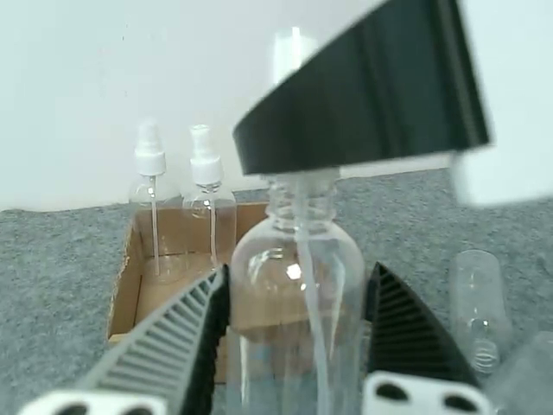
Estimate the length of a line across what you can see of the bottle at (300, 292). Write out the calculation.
Actual span ≈ 4.1 cm
Edges: (230, 291), (363, 293)
Apparent span = √((363 − 230)² + (293 − 291)²) = 133 px
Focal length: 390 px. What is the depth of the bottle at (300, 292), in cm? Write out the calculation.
Distance = focal length × actual span / apparent span = 390 × 4.1 / 133 = 12.0 cm
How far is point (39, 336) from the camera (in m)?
0.298
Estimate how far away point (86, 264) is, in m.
0.369
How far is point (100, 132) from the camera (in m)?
0.456
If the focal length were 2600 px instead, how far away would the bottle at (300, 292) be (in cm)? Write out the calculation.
Distance = focal length × actual span / apparent span = 2600 × 4.1 / 133 = 80.2 cm
